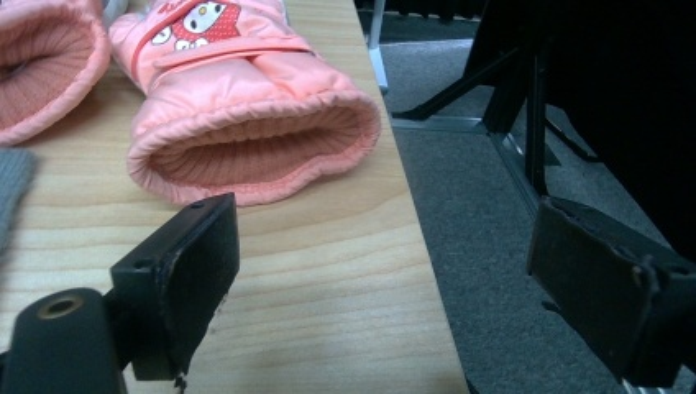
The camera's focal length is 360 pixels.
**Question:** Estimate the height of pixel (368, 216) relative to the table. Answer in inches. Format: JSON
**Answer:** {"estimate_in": 0.0}

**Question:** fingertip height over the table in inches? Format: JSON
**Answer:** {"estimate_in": 1.5}

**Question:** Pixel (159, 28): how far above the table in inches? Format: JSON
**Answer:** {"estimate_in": 1.4}

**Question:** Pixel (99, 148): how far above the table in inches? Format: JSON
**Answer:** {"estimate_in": 0.0}

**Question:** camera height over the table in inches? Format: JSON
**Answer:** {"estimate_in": 4.9}

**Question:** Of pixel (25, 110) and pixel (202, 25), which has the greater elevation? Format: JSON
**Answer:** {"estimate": "pixel (202, 25)"}

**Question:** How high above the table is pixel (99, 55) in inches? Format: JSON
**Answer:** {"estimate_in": 1.3}

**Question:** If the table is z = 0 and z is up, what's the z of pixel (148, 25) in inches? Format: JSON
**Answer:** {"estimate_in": 1.4}

